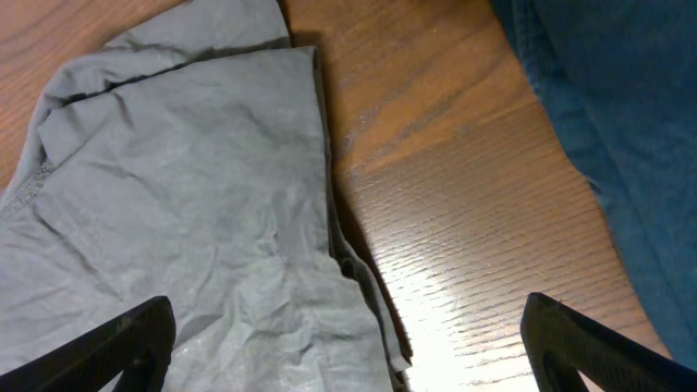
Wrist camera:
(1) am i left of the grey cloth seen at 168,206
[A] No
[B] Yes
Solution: A
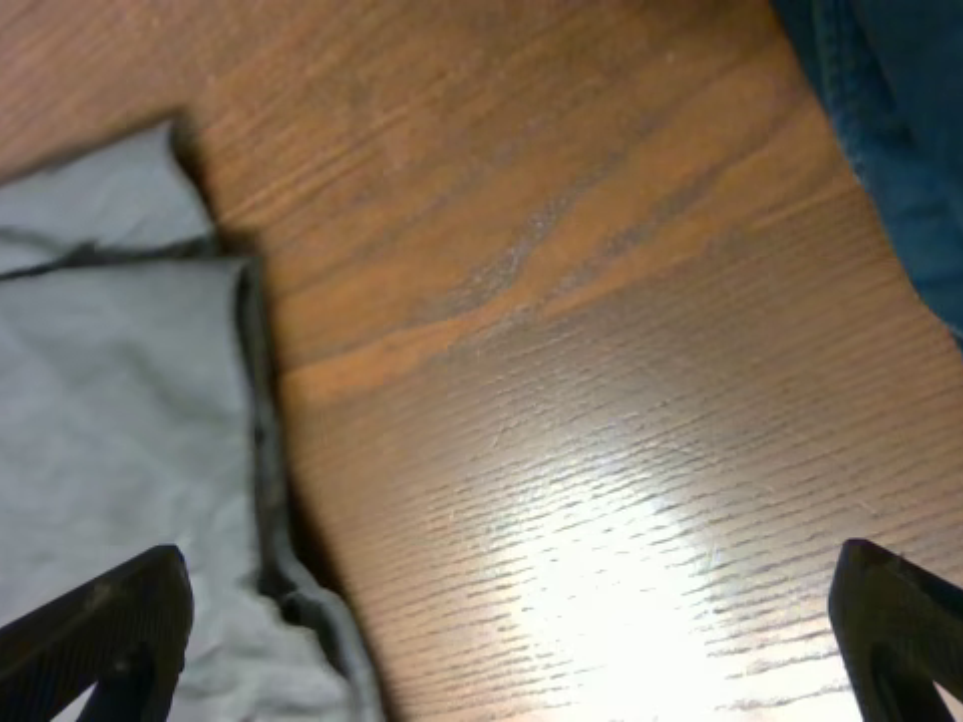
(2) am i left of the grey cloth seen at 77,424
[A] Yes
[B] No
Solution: B
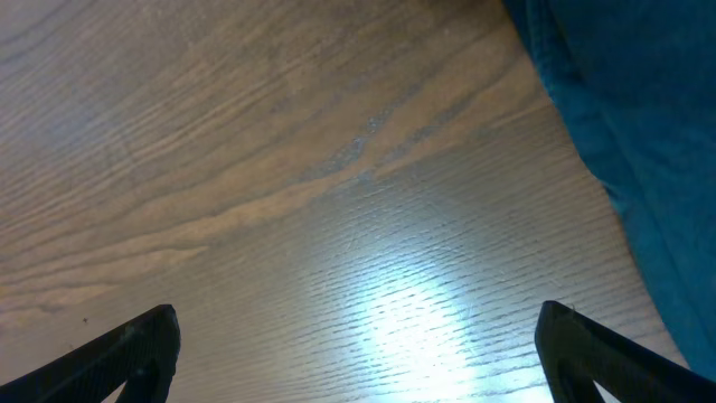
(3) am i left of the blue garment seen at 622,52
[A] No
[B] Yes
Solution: B
